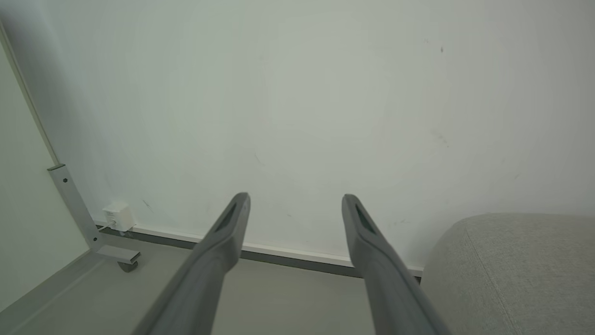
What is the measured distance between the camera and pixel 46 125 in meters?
0.812

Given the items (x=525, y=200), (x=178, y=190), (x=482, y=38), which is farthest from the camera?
(x=178, y=190)

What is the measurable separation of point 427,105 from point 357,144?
0.157 meters

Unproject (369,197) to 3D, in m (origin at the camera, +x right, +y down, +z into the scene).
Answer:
(0.179, 0.074, 0.585)

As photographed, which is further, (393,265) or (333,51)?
(333,51)

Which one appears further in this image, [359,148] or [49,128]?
[49,128]

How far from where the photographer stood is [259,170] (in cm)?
64.3

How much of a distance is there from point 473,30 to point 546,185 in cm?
35.0

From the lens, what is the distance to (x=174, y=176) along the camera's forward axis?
738 mm

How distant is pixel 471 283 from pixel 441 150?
0.283 meters

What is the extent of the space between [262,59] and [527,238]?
0.571m

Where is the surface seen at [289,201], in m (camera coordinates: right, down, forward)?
(-0.026, 0.098, 0.658)

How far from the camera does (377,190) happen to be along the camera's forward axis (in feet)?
1.879

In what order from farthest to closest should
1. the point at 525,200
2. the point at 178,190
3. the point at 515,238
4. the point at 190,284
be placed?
the point at 178,190, the point at 525,200, the point at 515,238, the point at 190,284

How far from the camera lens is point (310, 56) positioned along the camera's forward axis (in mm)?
501

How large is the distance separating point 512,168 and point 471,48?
0.257 meters

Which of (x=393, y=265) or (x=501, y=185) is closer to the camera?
(x=393, y=265)

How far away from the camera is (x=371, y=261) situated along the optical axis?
7.5cm

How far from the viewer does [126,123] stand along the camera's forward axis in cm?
70.9

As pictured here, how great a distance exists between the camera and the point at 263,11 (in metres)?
0.493

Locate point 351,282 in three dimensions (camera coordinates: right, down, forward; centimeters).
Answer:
(15.9, 34.7, 67.9)

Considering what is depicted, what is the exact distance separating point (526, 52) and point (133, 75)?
34.53 inches

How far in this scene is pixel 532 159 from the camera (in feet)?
1.480
